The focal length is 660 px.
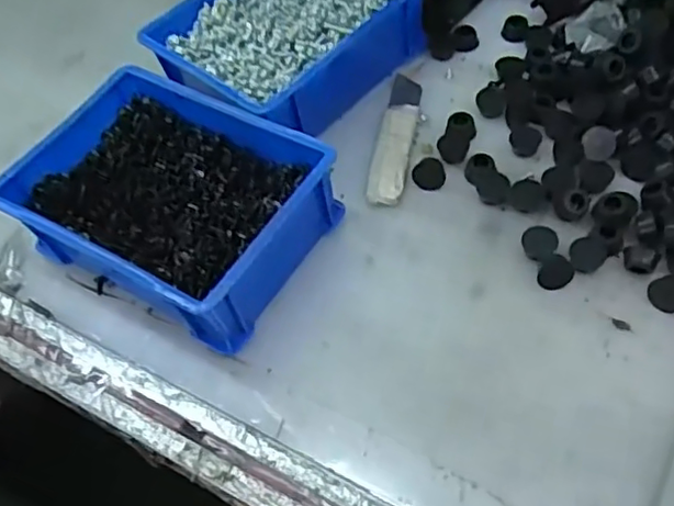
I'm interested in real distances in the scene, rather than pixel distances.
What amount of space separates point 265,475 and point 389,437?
7.8 cm

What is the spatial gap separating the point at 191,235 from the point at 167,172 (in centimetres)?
7.0

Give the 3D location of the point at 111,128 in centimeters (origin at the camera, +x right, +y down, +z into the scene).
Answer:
(-16.6, -9.1, 52.5)

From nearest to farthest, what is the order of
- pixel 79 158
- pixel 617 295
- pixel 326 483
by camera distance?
pixel 326 483
pixel 617 295
pixel 79 158

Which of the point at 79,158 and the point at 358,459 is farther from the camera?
the point at 79,158

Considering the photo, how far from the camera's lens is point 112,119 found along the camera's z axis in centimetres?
52.6

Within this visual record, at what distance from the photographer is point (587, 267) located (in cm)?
43.4

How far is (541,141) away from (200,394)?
1.013 ft

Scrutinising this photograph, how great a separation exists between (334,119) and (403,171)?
8.1 cm

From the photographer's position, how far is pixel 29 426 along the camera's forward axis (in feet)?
3.668

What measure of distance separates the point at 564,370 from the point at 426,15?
1.122 feet

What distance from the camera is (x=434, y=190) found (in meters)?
0.493

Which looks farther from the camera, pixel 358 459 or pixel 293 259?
pixel 293 259

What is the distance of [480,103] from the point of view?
0.528m

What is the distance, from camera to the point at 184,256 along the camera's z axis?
44.1 cm

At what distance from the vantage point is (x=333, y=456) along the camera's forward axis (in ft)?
1.282

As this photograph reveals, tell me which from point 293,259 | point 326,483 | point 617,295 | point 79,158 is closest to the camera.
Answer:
point 326,483

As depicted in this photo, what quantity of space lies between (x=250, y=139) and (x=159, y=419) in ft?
0.666

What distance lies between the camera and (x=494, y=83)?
0.537 m

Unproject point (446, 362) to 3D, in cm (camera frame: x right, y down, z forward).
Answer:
(7.1, 7.2, 41.9)

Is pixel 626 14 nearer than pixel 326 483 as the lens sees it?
No

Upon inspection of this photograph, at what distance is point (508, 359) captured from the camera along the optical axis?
41.3 cm

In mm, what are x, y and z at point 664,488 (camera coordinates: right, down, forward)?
(182, 131, 337)
